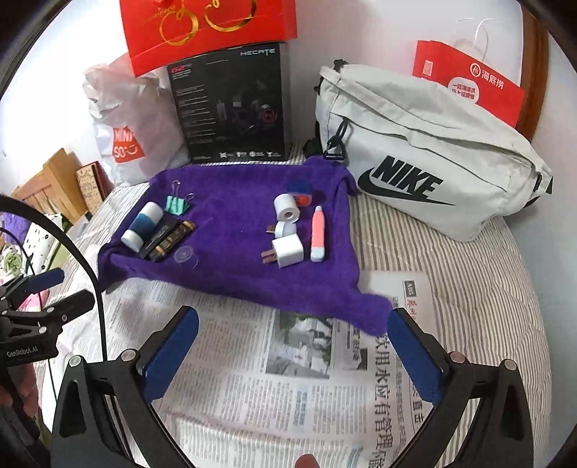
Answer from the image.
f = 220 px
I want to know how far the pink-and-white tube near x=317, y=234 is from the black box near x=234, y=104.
The estimated distance from the black box near x=234, y=104 to the pink-and-white tube near x=317, y=234 is 275 millimetres.

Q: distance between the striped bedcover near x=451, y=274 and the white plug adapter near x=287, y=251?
A straight line from the striped bedcover near x=451, y=274 to the white plug adapter near x=287, y=251 would be 219 millimetres long.

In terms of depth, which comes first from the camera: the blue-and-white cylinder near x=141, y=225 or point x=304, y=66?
Looking at the blue-and-white cylinder near x=141, y=225 and point x=304, y=66, what sits nearer the lens is the blue-and-white cylinder near x=141, y=225.

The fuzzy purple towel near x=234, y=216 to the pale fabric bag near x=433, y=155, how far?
As the crow flies, the fuzzy purple towel near x=234, y=216 to the pale fabric bag near x=433, y=155 is 286 millimetres.

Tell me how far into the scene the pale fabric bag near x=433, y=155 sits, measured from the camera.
The estimated depth of the pale fabric bag near x=433, y=155 from the camera is 225 millimetres.

